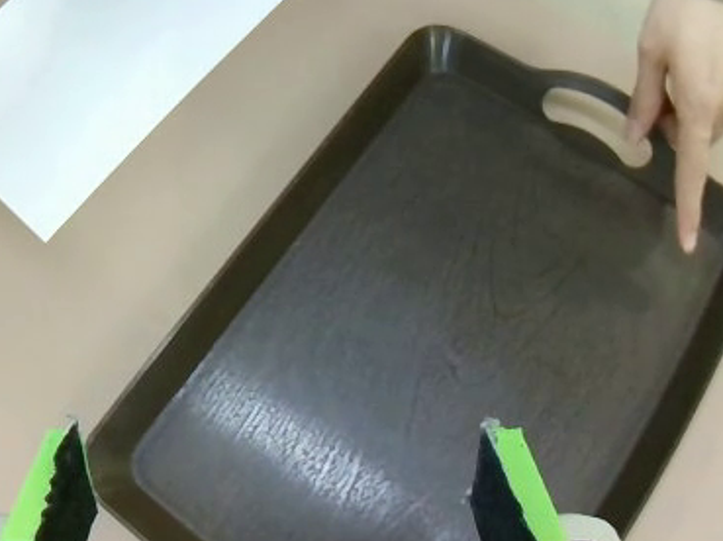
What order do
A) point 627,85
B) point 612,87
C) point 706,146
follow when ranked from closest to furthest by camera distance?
1. point 706,146
2. point 612,87
3. point 627,85

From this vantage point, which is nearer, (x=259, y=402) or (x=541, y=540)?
(x=541, y=540)

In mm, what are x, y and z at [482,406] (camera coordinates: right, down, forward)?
(74, 82, 417)

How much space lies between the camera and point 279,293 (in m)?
0.442

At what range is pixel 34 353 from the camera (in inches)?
17.06

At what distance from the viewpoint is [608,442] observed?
40.9 centimetres

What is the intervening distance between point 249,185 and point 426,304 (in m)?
0.144

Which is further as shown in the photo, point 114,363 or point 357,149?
point 357,149

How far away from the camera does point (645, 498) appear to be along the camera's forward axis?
0.370m

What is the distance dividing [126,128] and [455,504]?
343 mm

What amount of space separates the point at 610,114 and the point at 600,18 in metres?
1.333

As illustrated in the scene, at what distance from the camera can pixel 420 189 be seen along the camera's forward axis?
0.464 meters

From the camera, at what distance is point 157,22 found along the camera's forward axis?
0.519 m

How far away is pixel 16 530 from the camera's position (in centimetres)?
9.9

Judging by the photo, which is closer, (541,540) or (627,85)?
(541,540)

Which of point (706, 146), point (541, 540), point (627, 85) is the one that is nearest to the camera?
point (541, 540)

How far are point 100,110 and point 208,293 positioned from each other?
184 millimetres

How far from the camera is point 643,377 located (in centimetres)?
42.1

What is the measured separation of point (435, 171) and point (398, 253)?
0.064 meters

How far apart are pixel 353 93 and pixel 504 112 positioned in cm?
10.8

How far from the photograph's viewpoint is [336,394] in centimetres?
42.0

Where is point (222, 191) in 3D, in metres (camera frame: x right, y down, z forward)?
(-0.094, -0.054, 0.470)

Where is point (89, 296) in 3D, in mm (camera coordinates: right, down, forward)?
(-180, 19, 446)
